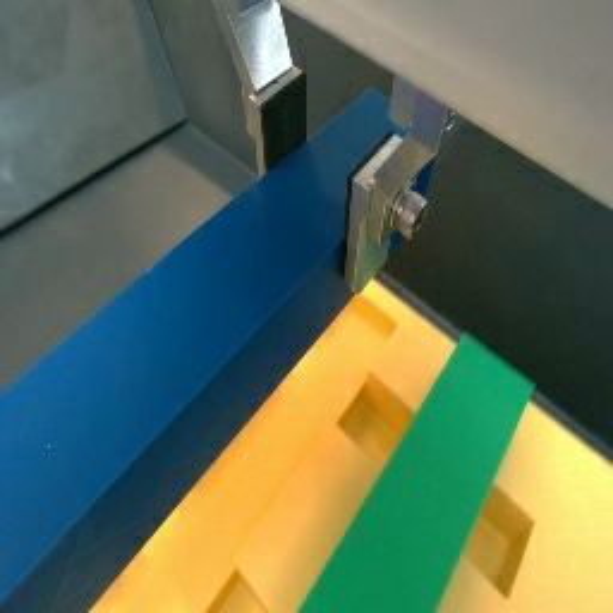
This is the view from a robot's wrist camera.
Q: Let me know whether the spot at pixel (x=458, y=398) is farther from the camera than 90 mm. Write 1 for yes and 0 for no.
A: 1
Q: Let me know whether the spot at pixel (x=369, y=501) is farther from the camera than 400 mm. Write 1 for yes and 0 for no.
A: 0
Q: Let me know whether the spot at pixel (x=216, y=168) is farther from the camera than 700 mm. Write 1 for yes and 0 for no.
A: 0
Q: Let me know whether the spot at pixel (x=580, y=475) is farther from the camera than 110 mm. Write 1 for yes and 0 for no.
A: 1
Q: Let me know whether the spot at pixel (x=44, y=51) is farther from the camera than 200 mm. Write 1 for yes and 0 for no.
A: 1
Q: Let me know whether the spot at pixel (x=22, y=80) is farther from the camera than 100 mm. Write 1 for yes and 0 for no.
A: 1
